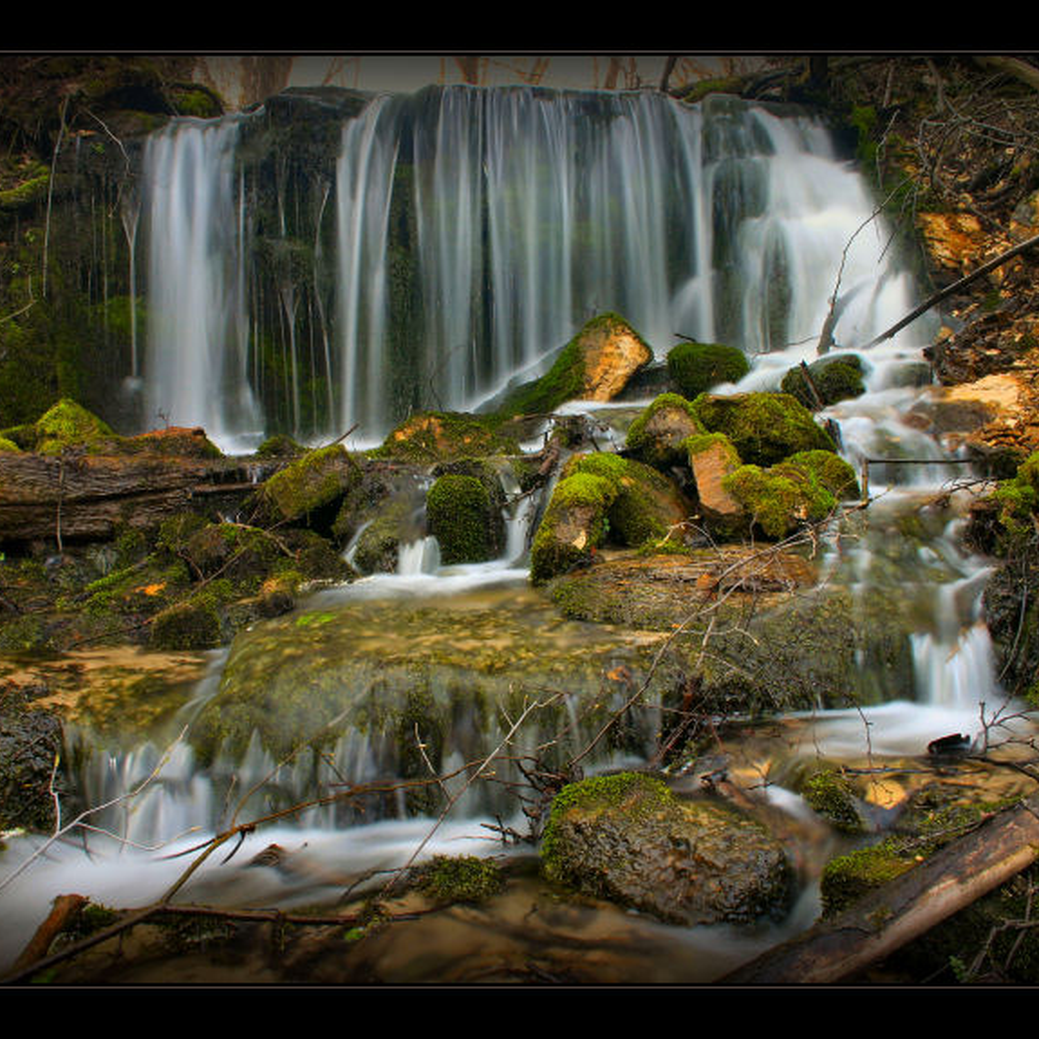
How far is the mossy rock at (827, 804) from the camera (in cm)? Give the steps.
Opposite edges: (814, 772), (854, 832)
Actual size ~ 32.4 cm
Size in pixels = sqrt((854 - 814)**2 + (832 - 772)**2) = 72 px
Focal length ~ 760 px
Depth = focal length * actual size / size in pixels = 760 * 32.4 / 72 = 342.0 cm
